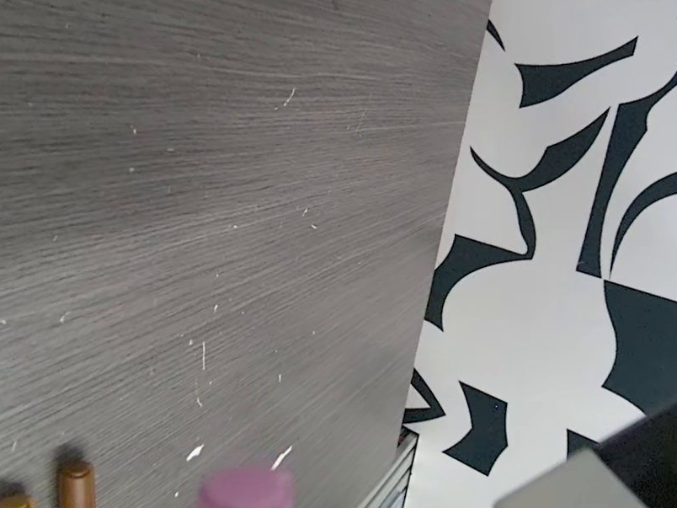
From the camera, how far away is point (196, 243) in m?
0.27

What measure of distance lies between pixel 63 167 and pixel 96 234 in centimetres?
3.0

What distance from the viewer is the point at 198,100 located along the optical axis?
240 mm

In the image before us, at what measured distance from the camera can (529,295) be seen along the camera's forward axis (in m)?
0.66

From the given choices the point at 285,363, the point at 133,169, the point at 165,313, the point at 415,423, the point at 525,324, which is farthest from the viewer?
the point at 415,423

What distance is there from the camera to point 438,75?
486 mm

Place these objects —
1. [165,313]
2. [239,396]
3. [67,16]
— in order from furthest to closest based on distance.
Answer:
[239,396]
[165,313]
[67,16]

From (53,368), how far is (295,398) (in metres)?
0.22

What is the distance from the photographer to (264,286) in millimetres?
331

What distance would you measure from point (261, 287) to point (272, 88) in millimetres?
107

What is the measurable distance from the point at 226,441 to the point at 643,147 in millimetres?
481

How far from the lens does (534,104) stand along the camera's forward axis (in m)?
0.62

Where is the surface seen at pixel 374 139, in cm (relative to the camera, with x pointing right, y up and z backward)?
(2.4, 7.8, -41.1)

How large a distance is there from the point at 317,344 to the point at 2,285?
0.26m

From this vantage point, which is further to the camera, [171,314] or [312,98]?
[312,98]

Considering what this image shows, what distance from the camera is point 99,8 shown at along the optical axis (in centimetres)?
18.5

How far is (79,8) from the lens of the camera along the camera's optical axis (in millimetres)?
179

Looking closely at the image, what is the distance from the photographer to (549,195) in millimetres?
633

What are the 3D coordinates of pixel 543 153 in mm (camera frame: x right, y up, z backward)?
(215, 101, -627)

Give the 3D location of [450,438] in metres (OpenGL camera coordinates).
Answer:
(0.137, -0.216, -0.740)

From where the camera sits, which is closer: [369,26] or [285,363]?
[369,26]

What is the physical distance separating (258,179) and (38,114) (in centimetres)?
13.4

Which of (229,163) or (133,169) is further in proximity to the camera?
(229,163)
